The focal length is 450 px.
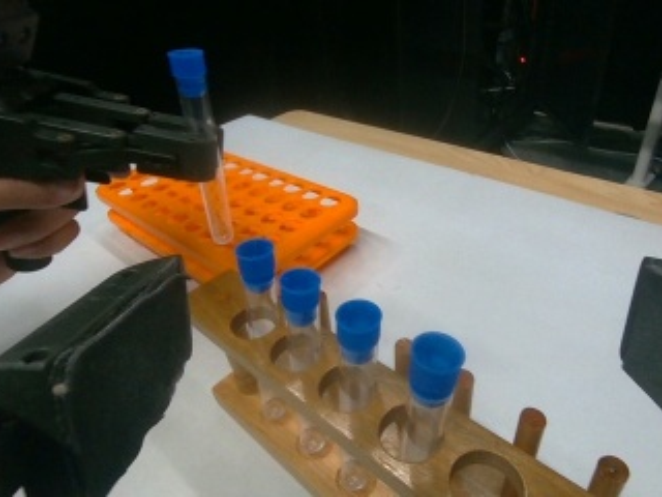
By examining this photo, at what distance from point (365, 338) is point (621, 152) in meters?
2.095

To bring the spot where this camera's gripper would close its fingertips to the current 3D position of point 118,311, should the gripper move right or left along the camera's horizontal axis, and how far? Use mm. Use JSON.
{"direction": "left", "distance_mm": 48}

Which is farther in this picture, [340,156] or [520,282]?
[340,156]

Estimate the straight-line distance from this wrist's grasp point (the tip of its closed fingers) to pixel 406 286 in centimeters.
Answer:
24.2

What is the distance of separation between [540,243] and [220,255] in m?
0.260

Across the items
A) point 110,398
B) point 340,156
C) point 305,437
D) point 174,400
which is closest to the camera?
point 110,398

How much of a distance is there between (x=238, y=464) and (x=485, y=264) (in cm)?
23.2

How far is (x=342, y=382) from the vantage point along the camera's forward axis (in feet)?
0.556

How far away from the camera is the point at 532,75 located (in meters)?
1.965

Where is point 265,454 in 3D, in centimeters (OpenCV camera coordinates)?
(-3.6, 11.4, 25.1)

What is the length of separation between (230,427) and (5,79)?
219mm

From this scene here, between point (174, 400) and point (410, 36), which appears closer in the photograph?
point (174, 400)

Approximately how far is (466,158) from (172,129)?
40.2cm

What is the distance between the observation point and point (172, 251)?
0.383m

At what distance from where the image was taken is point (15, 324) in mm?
370

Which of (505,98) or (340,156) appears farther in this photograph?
(505,98)

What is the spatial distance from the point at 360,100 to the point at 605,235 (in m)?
1.519

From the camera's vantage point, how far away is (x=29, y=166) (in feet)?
0.708

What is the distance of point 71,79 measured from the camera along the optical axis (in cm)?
26.7

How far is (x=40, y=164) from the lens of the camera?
215mm

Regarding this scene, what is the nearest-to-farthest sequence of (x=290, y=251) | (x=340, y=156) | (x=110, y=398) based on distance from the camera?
(x=110, y=398) < (x=290, y=251) < (x=340, y=156)

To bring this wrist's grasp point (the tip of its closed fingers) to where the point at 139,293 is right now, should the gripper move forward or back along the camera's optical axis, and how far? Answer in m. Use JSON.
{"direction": "back", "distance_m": 0.037}

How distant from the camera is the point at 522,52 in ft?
6.413

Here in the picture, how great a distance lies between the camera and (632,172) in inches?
65.12

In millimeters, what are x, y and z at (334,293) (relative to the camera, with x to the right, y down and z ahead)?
(3, 35, 353)

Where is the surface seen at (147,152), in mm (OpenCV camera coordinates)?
(-92, -49, 234)

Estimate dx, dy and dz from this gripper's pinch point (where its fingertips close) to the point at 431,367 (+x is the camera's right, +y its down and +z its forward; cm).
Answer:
(1.5, 3.0, 2.5)
